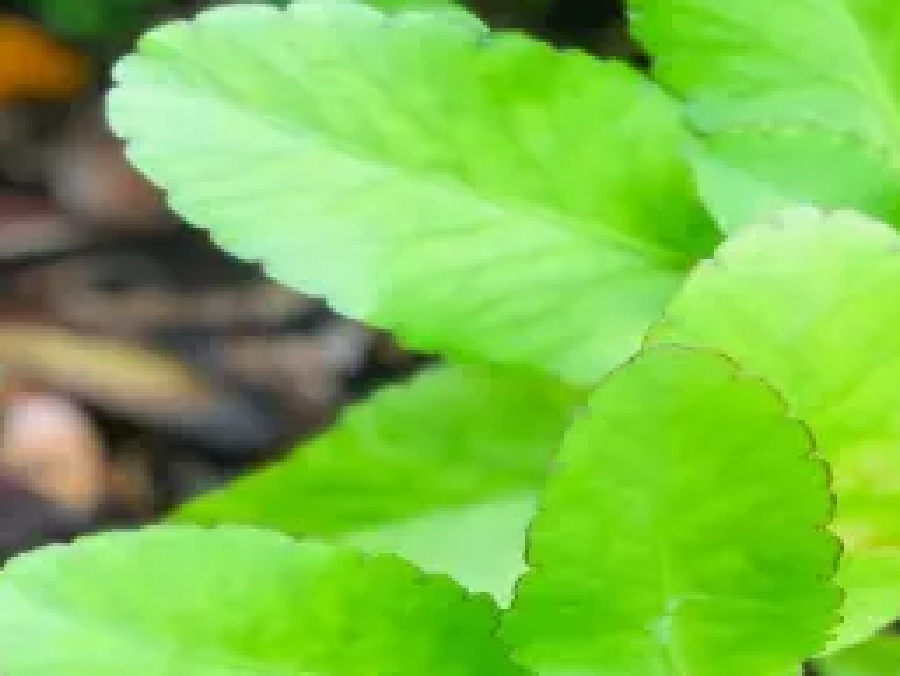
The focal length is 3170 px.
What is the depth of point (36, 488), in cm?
61.9
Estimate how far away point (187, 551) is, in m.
0.424
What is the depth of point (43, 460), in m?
0.628
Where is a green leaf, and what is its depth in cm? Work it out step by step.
Pixel: (425, 176)
Endpoints: (117, 78), (691, 260)
Size in the image = √((691 - 117)² + (260 - 78)²) = 602 px
Physical size ≈ 8.7 cm
Depth = focal length · physical size / size in the image = 3170 · 8.7 / 602 = 45.8 cm
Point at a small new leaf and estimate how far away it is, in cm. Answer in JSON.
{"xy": [260, 663], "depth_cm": 42.6}
